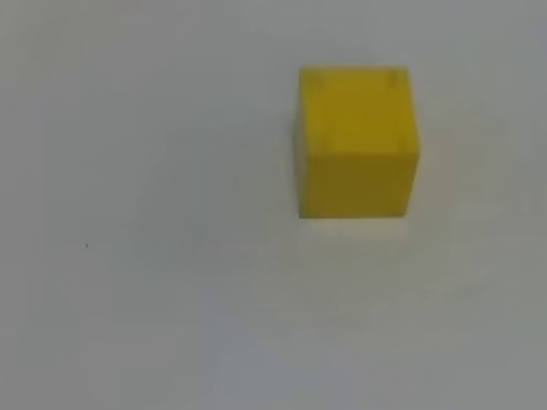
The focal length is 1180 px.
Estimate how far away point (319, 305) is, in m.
0.42
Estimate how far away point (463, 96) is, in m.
0.48
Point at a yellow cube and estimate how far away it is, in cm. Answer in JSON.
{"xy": [358, 145], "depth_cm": 41.1}
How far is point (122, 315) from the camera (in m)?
0.41
